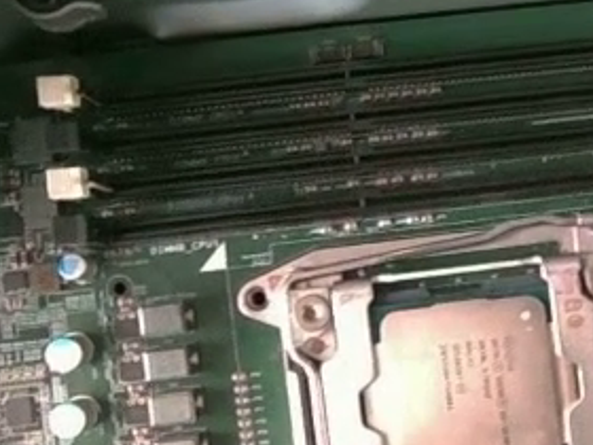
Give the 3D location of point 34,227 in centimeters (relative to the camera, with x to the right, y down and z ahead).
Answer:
(-6.0, 0.2, 20.5)

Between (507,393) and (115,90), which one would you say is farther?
(115,90)

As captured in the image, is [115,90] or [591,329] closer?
[591,329]

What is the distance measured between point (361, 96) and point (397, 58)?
13mm

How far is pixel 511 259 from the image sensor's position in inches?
7.63

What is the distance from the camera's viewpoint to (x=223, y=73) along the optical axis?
0.207m

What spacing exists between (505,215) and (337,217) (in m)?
0.040

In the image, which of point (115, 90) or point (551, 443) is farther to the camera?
point (115, 90)

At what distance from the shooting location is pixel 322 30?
206 millimetres

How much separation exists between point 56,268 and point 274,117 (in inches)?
2.44

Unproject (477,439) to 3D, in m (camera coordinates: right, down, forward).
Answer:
(0.041, 0.050, 0.186)

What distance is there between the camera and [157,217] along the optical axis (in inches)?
8.02

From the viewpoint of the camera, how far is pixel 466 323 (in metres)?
0.188

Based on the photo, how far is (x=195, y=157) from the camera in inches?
8.05

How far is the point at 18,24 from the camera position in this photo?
19.6 centimetres

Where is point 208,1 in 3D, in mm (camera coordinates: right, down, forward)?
(-20, -51, 200)

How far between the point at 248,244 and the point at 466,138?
5.8cm

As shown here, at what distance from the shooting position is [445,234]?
19.7cm

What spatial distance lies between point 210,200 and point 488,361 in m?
0.075

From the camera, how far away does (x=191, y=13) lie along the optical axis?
0.671 feet
